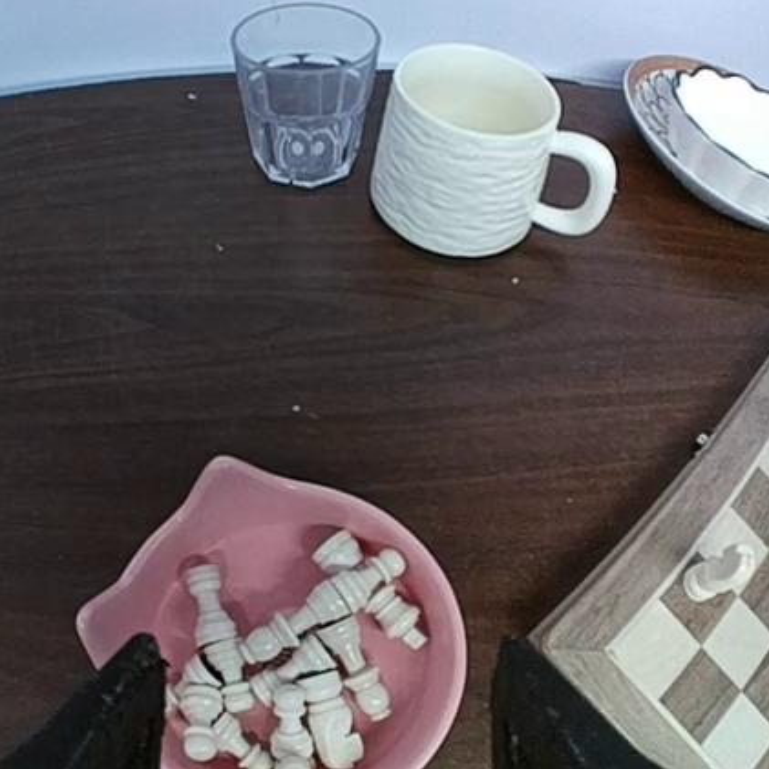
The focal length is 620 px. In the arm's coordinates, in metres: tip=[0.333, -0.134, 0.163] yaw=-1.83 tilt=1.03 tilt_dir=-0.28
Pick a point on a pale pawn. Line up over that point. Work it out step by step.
Pale pawn: at (393, 614)
Spot straight below the gripper: (317, 696)
Offset right in the picture ≈ 0.028 m
Offset up in the picture ≈ 0.031 m
Picture right, in the arm's axes = (cos(yaw), sin(yaw)) = (cos(-1.83), sin(-1.83)) = (-0.256, -0.967)
Picture up, in the arm's axes = (-sin(yaw), cos(yaw)) = (0.967, -0.256)
Move = offset right · picture right + offset up · picture up = 0.028 · (-0.256, -0.967) + 0.031 · (0.967, -0.256) = (0.023, -0.035) m
Target = tip + move = (0.333, -0.134) + (0.023, -0.035) = (0.356, -0.169) m
Distance to move = √(0.023² + (-0.035)²) = 0.042 m
Lined up to begin with (within 0.02 m)? 0.042 ≥ 0.02, so no
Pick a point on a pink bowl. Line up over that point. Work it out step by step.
Pink bowl: at (247, 519)
Spot straight below the gripper: (317, 696)
Offset right in the picture ≈ -0.029 m
Offset up in the picture ≈ 0.069 m
Picture right, in the arm's axes = (cos(yaw), sin(yaw)) = (cos(-1.83), sin(-1.83)) = (-0.256, -0.967)
Picture up, in the arm's axes = (-sin(yaw), cos(yaw)) = (0.967, -0.256)
Move = offset right · picture right + offset up · picture up = -0.029 · (-0.256, -0.967) + 0.069 · (0.967, -0.256) = (0.074, 0.010) m
Target = tip + move = (0.333, -0.134) + (0.074, 0.010) = (0.407, -0.124) m
Distance to move = √(0.074² + 0.010²) = 0.075 m
Lined up to begin with (within 0.02 m)? 0.075 ≥ 0.02, so no
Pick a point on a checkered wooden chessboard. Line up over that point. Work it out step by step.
Checkered wooden chessboard: at (768, 674)
Spot straight below the gripper: (317, 696)
Offset right in the picture ≈ 0.193 m
Offset up in the picture ≈ -0.015 m, after correcting for the viewing angle (in raw pixels, the point is above the landing spot)
Picture right, in the arm's axes = (cos(yaw), sin(yaw)) = (cos(-1.83), sin(-1.83)) = (-0.256, -0.967)
Picture up, in the arm's axes = (-sin(yaw), cos(yaw)) = (0.967, -0.256)
Move = offset right · picture right + offset up · picture up = 0.193 · (-0.256, -0.967) + (-0.015) · (0.967, -0.256) = (-0.064, -0.183) m
Target = tip + move = (0.333, -0.134) + (-0.064, -0.183) = (0.269, -0.317) m
Distance to move = √((-0.064)² + (-0.183)²) = 0.194 m
Lined up to begin with (within 0.02 m)? 0.194 ≥ 0.02, so no
